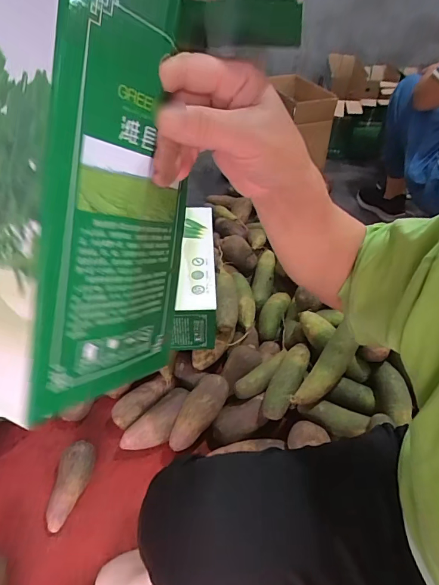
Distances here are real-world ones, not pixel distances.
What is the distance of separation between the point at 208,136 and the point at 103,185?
69mm

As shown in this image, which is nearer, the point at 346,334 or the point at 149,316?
the point at 149,316

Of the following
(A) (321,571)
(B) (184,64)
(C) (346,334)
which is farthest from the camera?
(C) (346,334)

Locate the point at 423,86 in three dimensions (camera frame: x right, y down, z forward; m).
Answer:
(0.560, -0.565, 1.038)

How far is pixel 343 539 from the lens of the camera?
1.182ft

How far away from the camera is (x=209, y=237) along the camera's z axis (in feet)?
3.024

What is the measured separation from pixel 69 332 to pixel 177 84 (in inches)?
6.39

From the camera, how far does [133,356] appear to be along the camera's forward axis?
0.925ft

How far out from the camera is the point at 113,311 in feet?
0.812

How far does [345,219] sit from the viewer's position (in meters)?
0.366

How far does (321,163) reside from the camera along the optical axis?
5.625 feet

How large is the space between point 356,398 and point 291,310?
27.6cm

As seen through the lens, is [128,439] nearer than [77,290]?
No

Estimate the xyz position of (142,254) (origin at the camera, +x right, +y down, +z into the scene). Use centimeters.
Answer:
(-5.2, -2.5, 25.6)

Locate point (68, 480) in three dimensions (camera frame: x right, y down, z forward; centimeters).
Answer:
(-28.9, 35.9, 72.8)

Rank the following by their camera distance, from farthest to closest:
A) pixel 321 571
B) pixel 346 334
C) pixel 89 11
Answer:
pixel 346 334, pixel 321 571, pixel 89 11

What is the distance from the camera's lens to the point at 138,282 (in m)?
0.261

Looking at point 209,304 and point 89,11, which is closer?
point 89,11

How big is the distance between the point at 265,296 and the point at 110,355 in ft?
2.684

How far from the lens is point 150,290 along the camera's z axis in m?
0.279

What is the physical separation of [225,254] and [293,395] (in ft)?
1.542

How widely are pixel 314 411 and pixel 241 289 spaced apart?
1.148 ft

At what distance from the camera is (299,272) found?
38.4cm
